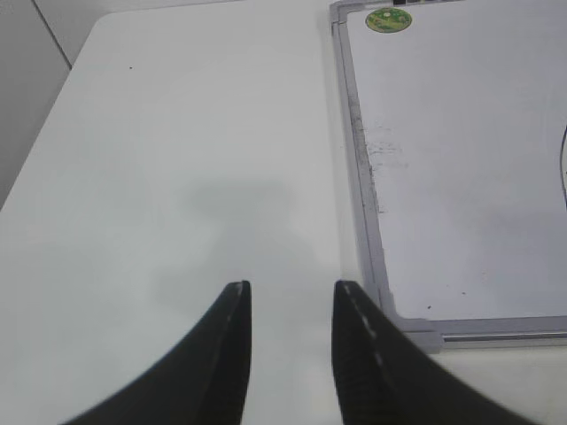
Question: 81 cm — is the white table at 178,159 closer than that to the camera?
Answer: yep

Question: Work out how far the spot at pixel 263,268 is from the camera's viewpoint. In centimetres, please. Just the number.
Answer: 35.3

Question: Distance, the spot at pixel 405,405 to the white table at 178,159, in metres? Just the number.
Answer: 0.400

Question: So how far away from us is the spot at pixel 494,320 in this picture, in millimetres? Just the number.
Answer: 303

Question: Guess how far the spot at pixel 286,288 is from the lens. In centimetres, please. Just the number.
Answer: 34.0

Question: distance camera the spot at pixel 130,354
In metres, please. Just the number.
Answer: 0.321

